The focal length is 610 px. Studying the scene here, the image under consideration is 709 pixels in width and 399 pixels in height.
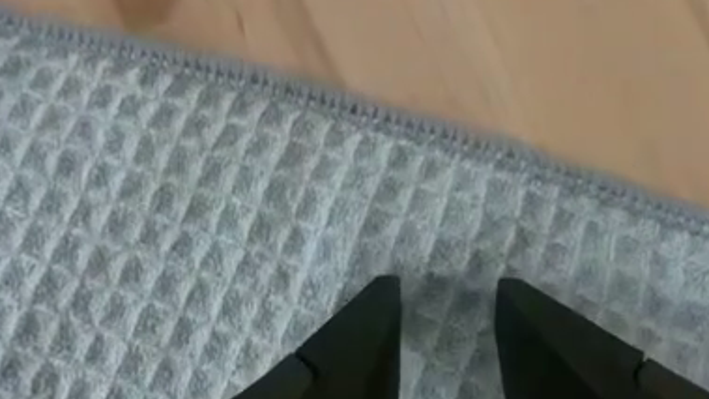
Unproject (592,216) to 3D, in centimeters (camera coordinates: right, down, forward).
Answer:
(4.4, 0.3, 10.8)

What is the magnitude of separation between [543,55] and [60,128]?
0.300 feet

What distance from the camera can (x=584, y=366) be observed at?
0.226ft

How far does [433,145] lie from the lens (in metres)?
0.11

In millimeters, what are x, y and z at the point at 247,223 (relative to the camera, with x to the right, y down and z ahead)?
(-19, 4, 110)

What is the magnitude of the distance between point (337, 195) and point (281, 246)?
0.044ft

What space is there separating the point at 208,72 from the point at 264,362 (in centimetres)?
5.4

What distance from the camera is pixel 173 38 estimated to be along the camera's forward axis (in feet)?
0.39

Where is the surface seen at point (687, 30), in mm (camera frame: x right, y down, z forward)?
(65, -33, 114)

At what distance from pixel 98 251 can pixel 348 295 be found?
1.76 inches

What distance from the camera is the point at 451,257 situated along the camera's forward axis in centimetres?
10.7

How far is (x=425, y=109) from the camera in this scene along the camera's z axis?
11.3 centimetres

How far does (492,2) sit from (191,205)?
69mm

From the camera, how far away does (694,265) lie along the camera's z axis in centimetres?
10.6

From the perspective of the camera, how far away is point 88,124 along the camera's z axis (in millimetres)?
116

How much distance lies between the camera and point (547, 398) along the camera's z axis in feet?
0.25

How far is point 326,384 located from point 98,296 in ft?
0.19

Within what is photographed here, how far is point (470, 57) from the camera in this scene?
0.12 meters
